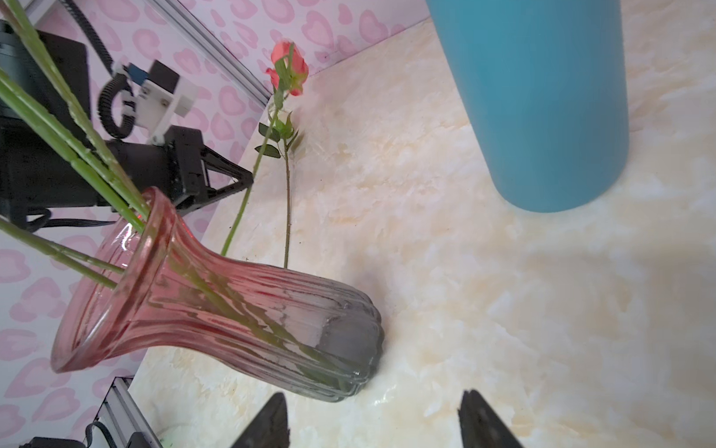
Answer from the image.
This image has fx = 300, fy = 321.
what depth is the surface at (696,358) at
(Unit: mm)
156

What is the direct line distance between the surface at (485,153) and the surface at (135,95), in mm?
354

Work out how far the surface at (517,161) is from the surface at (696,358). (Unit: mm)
147

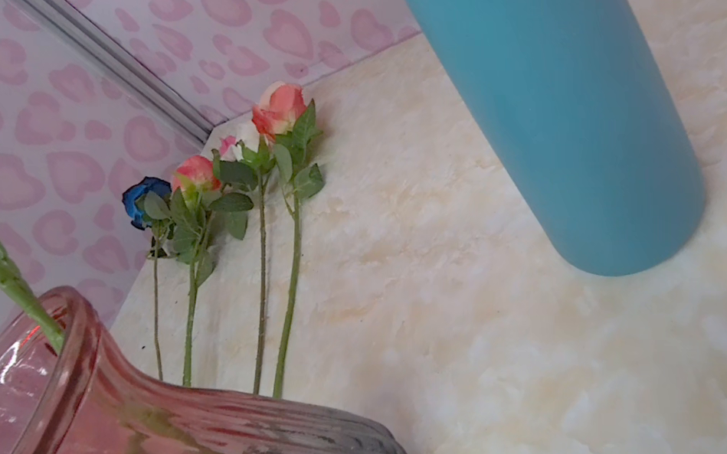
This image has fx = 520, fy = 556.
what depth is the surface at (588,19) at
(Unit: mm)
193

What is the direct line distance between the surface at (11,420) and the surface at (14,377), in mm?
17

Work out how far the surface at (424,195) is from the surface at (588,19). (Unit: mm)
275

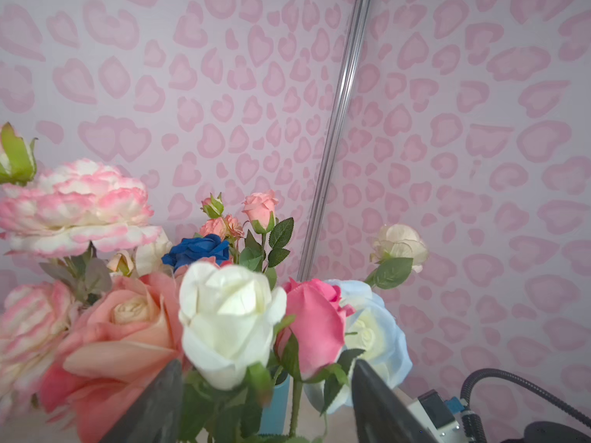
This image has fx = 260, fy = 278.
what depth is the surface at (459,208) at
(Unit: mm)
662

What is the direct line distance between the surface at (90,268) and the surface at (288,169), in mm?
676

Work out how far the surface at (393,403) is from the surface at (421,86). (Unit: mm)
767

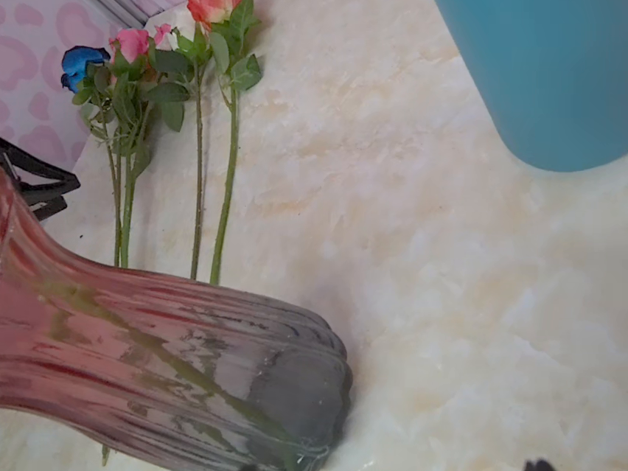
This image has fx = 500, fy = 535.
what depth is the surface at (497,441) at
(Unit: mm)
245

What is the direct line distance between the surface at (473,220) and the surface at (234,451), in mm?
183

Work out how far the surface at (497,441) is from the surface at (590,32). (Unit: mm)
188

